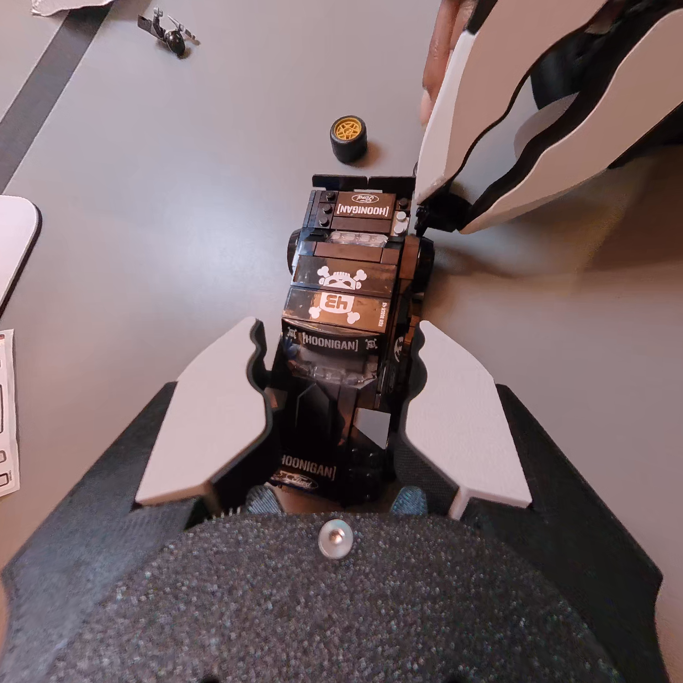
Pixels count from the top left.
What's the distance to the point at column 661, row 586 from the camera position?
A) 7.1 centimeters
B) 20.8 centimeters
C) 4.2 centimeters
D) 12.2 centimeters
D) 12.2 centimeters

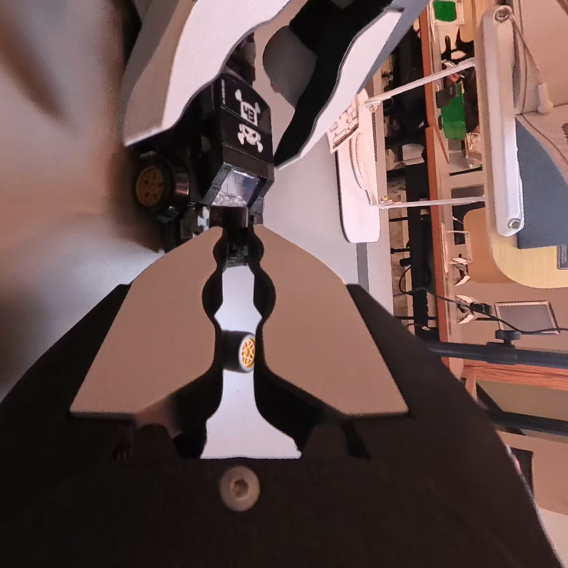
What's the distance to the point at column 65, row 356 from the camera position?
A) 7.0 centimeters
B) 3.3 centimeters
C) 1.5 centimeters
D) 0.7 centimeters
A) 7.0 centimeters

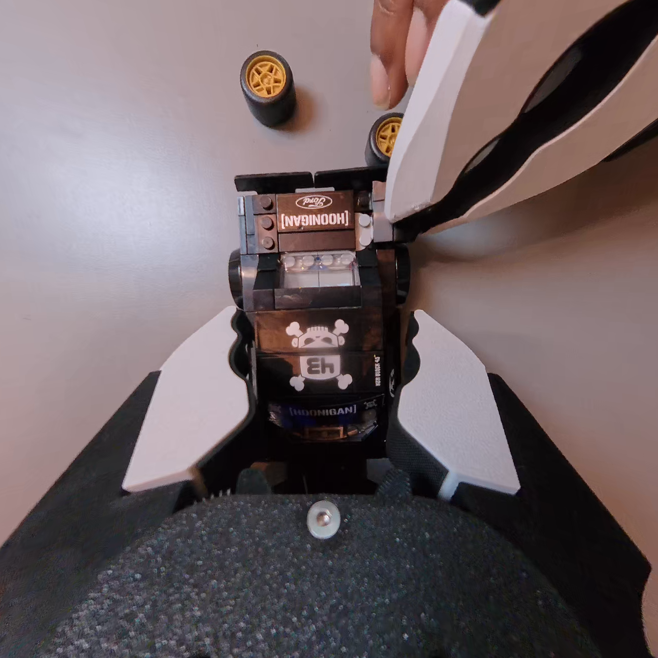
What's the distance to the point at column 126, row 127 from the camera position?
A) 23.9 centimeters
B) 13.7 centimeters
B) 13.7 centimeters

